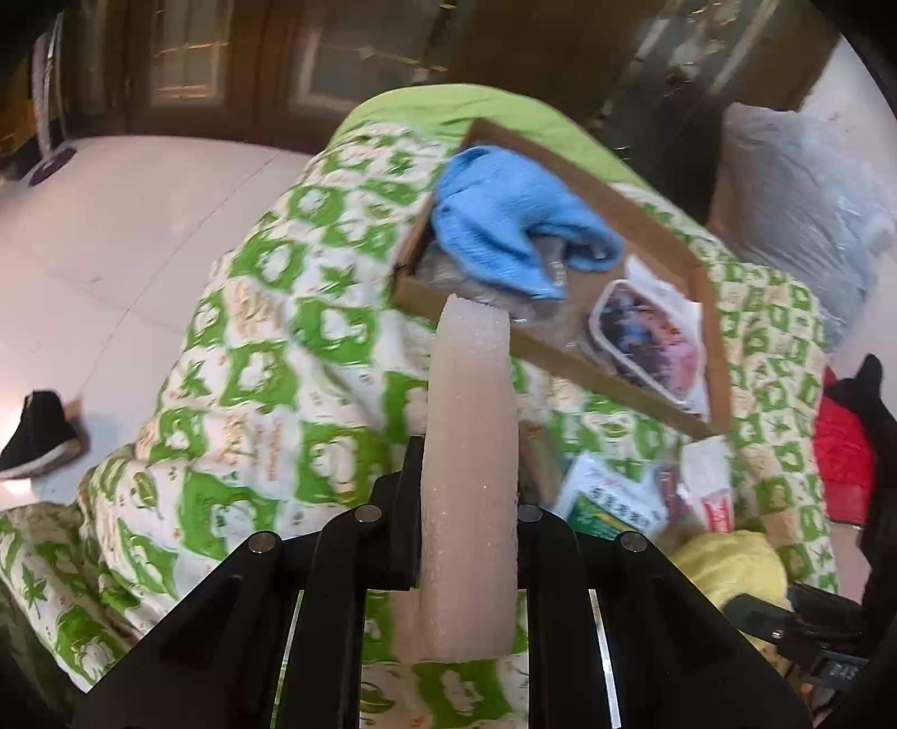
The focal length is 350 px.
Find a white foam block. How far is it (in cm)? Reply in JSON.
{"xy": [468, 479], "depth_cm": 7.7}
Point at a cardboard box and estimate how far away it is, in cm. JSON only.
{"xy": [665, 254], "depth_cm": 31.3}
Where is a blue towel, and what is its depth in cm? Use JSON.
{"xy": [493, 195], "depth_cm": 17.1}
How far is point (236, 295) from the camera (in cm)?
16.0
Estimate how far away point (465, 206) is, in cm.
17.0
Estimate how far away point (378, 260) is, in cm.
19.7
